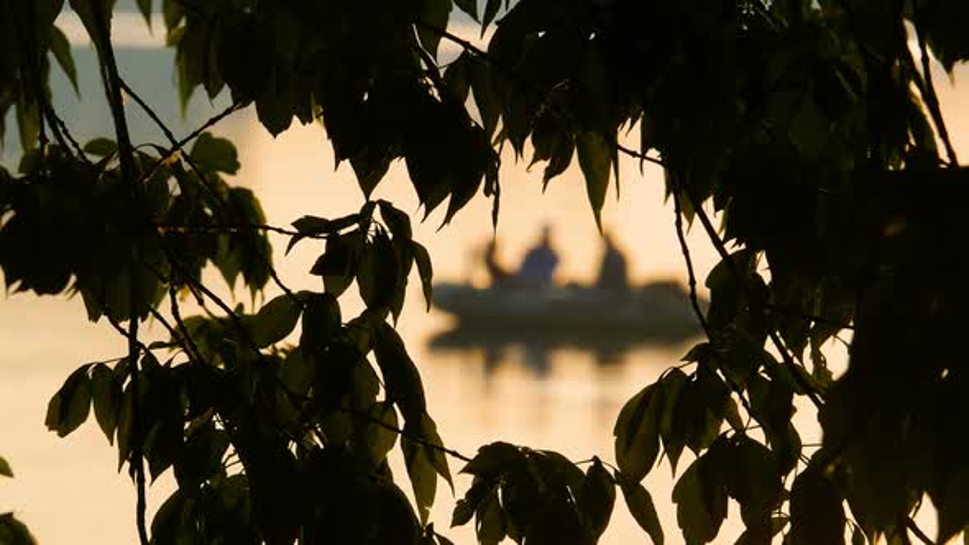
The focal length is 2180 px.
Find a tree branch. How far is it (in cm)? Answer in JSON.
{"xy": [933, 96], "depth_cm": 170.3}
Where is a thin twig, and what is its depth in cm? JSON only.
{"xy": [235, 228], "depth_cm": 201.6}
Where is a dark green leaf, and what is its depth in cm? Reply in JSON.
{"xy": [399, 373], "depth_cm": 189.7}
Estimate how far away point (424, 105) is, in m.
1.758
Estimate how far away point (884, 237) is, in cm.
130.0
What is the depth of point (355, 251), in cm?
189.2
